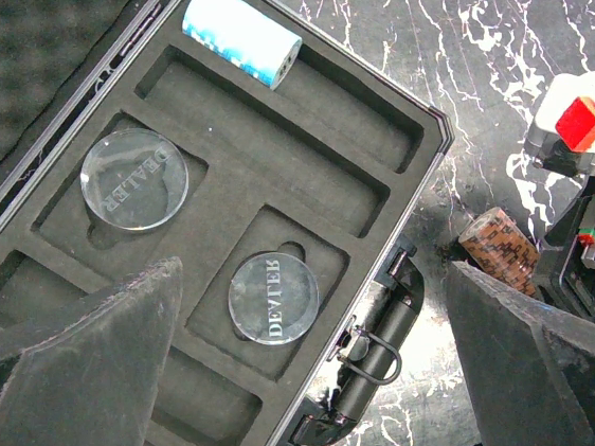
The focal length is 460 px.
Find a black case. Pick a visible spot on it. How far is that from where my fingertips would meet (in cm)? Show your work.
Where the fingertips would meet: at (311, 269), depth ≈ 14.9 cm
Black case: at (312, 156), depth ≈ 31.8 cm
Forward = object depth − fingertip depth = 31.8 − 14.9 = 16.9 cm
Right of the fingertips ≈ -0.2 cm
Down from the fingertips ≈ -5.8 cm
Distance = √(forward² + right² + down²) = √(16.9² + (-0.2)² + (-5.8)²) = 17.9 cm
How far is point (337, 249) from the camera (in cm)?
29.9
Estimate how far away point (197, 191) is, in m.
0.283
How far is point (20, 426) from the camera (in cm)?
7.0
